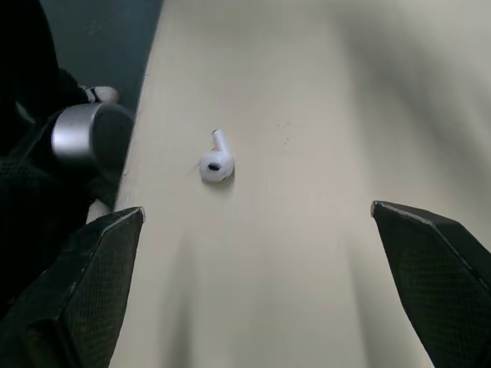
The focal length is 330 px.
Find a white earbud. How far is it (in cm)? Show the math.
Position in the image: (217, 164)
Edge pixels: (203, 155), (231, 155)
Size in the image = 231 - 203 = 28 px
Actual size ≈ 1.3 cm
Depth = focal length · actual size / size in the image = 330 · 1.3 / 28 = 15.3 cm
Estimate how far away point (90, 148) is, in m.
0.267
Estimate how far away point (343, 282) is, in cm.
13.8
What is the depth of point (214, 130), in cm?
17.2
